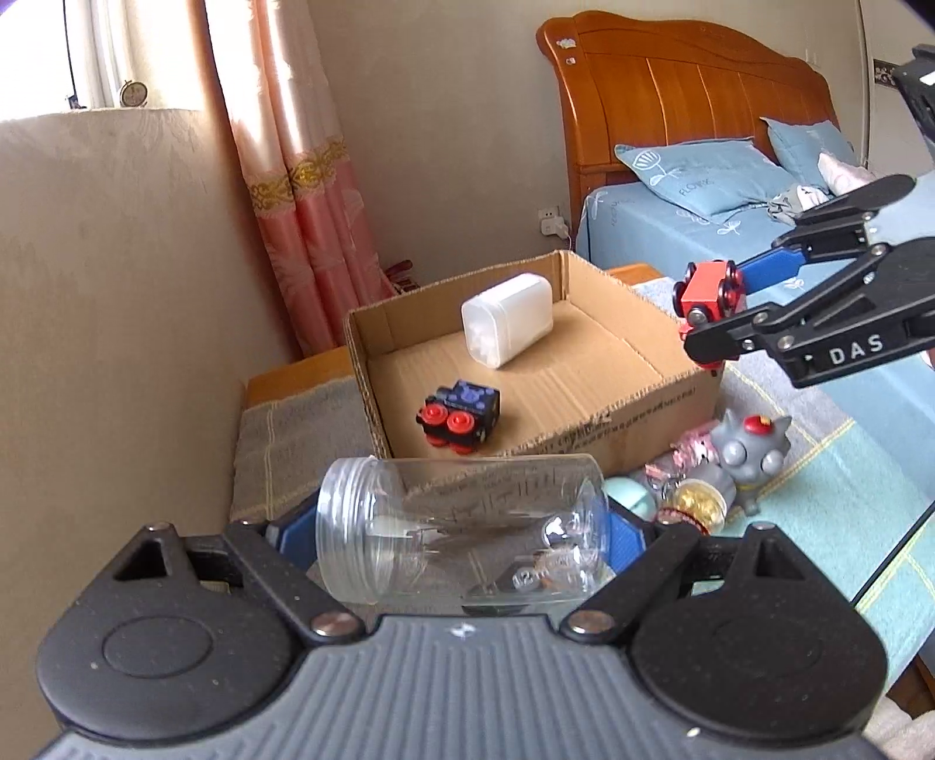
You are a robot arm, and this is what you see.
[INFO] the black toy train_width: 5.4 centimeters.
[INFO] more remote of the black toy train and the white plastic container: The white plastic container.
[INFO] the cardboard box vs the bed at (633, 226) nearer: The cardboard box.
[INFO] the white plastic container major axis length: 9.3 centimeters.
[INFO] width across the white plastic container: 6.5 centimeters.
